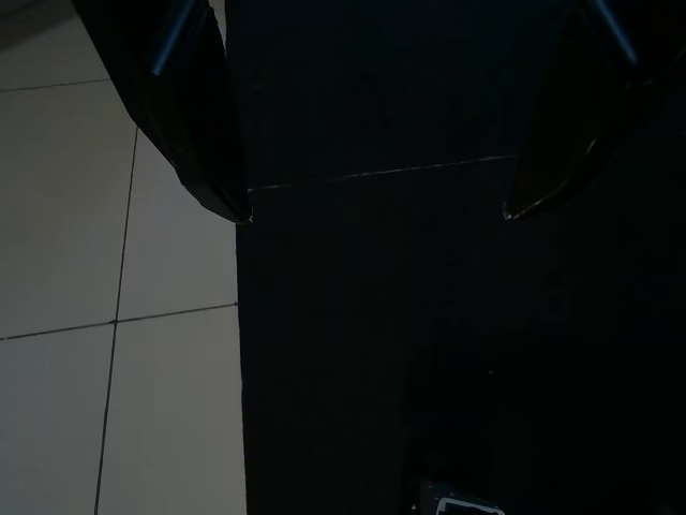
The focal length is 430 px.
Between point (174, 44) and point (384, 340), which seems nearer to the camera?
point (174, 44)

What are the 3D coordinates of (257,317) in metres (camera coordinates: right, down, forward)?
(-0.132, 0.080, 0.655)

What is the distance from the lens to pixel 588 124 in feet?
0.24

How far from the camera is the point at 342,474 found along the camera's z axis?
53.5 centimetres

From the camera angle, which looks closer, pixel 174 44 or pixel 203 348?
pixel 174 44

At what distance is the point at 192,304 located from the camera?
673mm

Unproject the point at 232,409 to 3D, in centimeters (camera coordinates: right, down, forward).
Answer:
(-15.3, 19.8, 58.0)

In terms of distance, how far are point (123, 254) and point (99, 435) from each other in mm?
300

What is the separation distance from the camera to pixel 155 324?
26.05 inches

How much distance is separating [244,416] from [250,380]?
5.0cm

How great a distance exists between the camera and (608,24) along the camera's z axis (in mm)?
66

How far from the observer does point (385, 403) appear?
0.57 meters

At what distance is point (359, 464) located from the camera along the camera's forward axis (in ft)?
1.77

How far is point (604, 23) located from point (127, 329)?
2.374 ft

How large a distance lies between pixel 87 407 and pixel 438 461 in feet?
1.64

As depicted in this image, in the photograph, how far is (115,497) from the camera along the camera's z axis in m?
0.55

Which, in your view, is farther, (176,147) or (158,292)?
(158,292)

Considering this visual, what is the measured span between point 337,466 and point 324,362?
13.7 centimetres

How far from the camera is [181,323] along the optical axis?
65.6 cm

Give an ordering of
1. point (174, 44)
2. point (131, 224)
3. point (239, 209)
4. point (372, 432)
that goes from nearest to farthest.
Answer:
1. point (174, 44)
2. point (239, 209)
3. point (372, 432)
4. point (131, 224)

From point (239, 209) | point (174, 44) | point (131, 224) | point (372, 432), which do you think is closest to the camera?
point (174, 44)

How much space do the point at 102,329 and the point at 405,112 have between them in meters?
0.66

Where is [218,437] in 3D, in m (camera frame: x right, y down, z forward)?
(-0.167, 0.230, 0.565)
